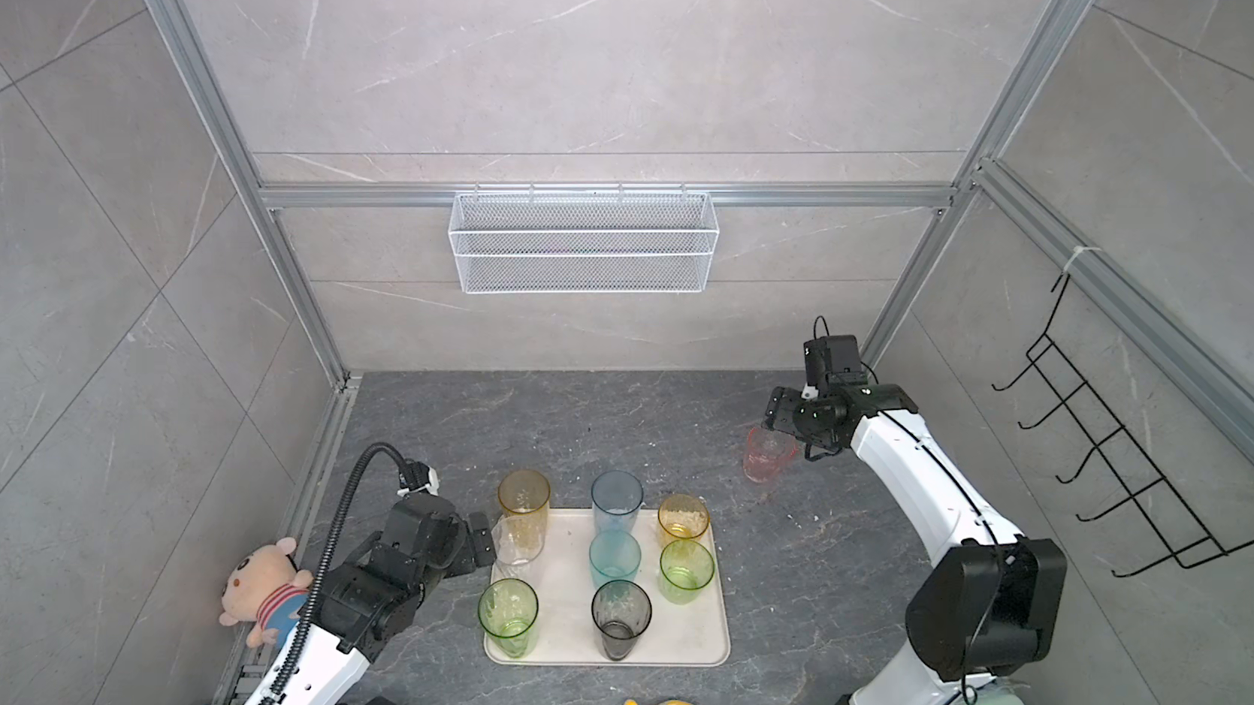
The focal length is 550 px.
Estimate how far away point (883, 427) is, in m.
0.584
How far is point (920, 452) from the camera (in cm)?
55.3
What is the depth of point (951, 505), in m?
0.501
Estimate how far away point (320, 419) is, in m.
1.219
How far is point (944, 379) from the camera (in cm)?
101.4
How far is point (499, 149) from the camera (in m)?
0.898
